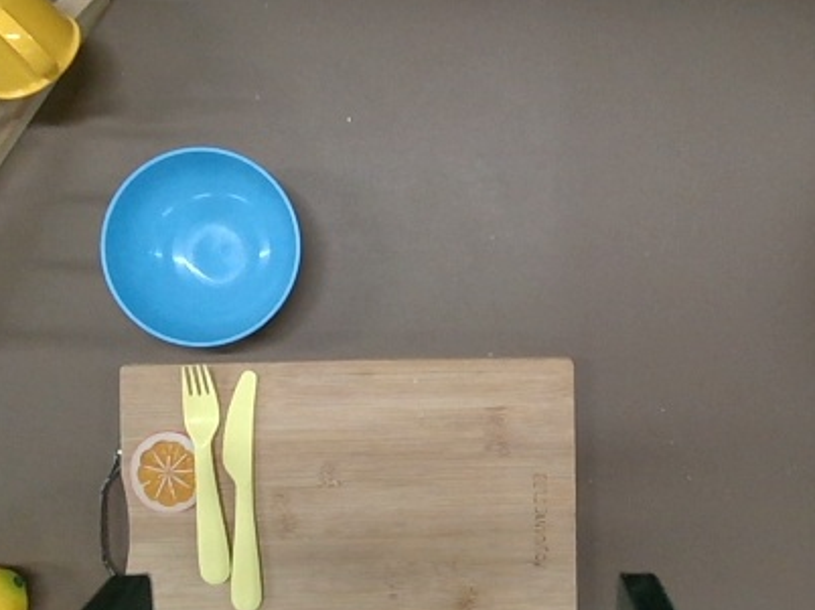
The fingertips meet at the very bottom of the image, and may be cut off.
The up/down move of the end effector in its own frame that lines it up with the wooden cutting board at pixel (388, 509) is 129 mm down.
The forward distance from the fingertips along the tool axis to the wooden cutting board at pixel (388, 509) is 395 mm.
